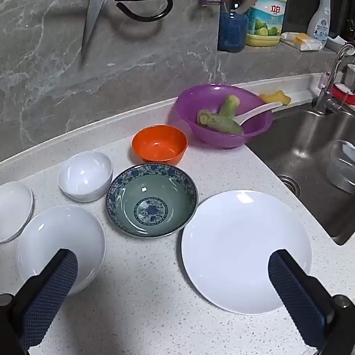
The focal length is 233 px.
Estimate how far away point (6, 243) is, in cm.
37.1
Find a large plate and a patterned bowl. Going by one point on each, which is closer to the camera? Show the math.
Large plate: at (244, 250), depth: about 37.1 cm
Patterned bowl: at (151, 199), depth: about 42.8 cm
Compare the depths: 37.1 < 42.8
Closer: large plate
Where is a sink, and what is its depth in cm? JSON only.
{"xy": [330, 165], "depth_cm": 77.6}
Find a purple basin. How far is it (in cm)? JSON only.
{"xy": [227, 140], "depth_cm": 46.9}
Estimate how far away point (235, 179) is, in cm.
47.1
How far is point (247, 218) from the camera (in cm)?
40.9
